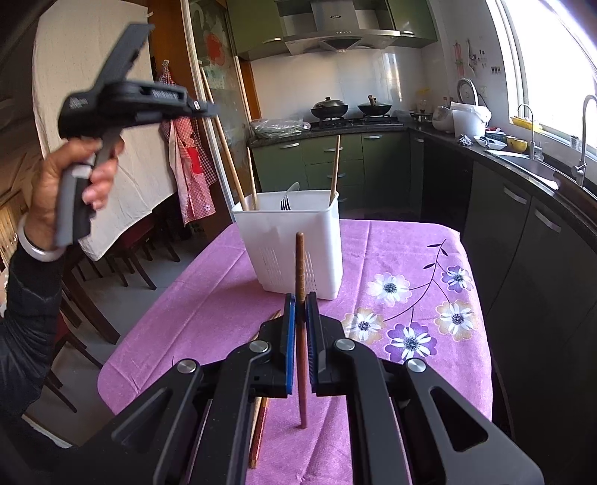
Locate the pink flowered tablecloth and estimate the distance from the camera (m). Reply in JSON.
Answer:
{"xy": [410, 269], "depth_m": 0.369}

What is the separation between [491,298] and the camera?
0.715m

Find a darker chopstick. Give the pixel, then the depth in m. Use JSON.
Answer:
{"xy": [301, 299], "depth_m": 0.126}

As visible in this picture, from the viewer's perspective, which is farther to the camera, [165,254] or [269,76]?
[165,254]

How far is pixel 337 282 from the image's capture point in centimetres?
33.8

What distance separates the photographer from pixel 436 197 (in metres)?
1.266

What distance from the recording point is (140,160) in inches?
37.07

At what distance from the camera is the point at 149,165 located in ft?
3.348

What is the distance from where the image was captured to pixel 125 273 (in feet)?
6.283

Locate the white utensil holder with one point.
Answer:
(290,241)

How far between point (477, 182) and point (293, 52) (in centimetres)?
186.4

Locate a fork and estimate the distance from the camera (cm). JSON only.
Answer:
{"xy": [285, 203], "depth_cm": 31.5}

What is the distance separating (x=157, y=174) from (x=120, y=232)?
0.428 m

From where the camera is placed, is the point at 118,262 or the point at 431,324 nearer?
the point at 431,324

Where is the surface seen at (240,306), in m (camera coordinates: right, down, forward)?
(-0.096, 0.102, 0.374)

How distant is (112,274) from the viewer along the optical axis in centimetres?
194.8

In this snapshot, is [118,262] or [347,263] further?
[118,262]

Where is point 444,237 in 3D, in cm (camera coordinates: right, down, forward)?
(31.7, -2.0, 41.9)

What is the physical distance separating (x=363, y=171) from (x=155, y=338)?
5.849 feet

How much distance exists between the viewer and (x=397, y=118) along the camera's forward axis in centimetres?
179.7

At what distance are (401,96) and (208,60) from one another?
177.6 cm
